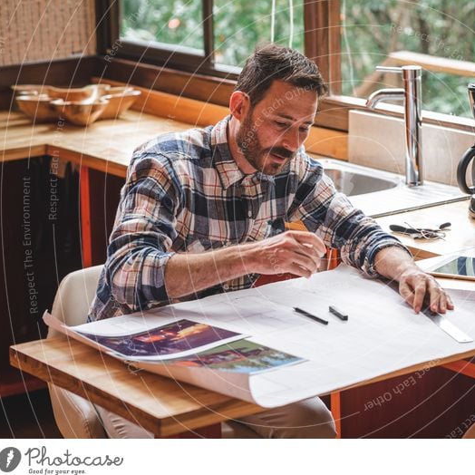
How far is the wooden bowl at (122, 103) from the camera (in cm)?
371.7
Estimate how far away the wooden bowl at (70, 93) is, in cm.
363.9
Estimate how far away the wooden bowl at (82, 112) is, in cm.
356.6
